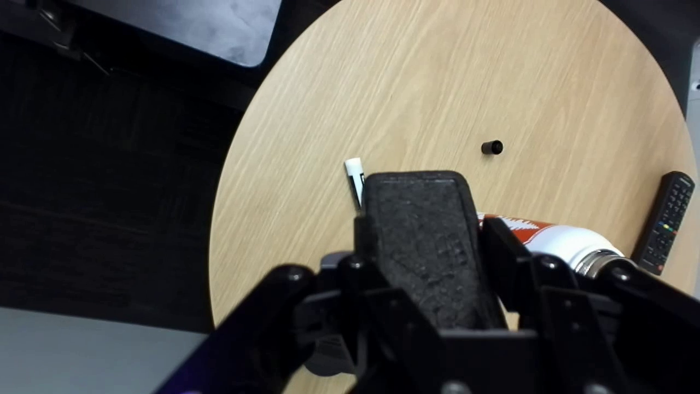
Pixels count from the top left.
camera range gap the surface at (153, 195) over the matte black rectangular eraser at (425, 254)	921 millimeters
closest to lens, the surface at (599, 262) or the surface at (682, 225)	the surface at (599, 262)
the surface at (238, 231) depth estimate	439 millimeters
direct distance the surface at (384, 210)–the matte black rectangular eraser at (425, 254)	25 millimeters
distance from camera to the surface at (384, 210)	167 millimeters
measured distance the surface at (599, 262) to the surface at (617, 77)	405 millimeters
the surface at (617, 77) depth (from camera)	591 millimeters
